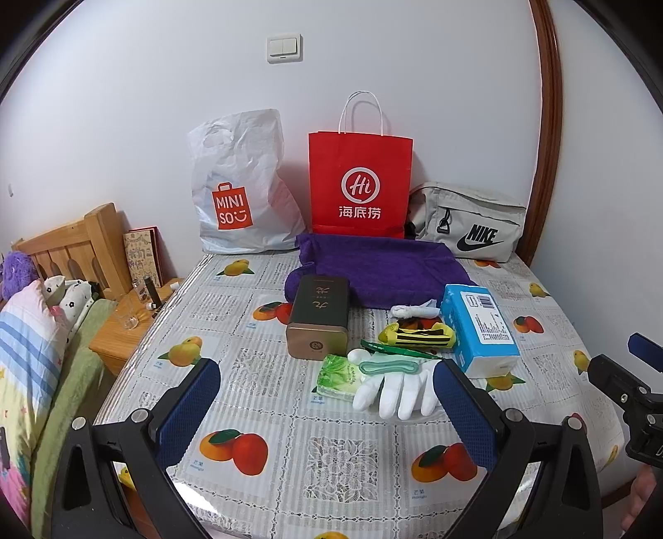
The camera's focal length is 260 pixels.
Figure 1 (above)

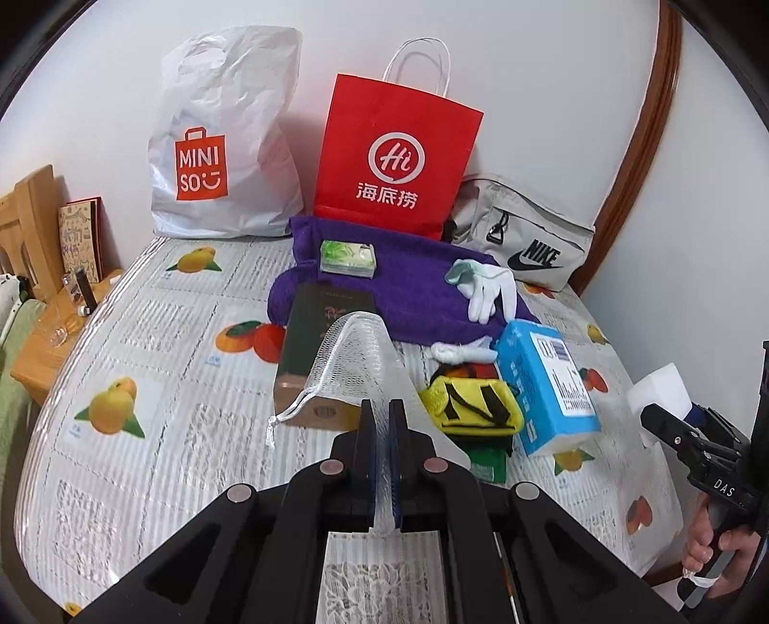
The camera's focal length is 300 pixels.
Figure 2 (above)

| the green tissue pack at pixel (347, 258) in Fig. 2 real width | 7.7 cm |
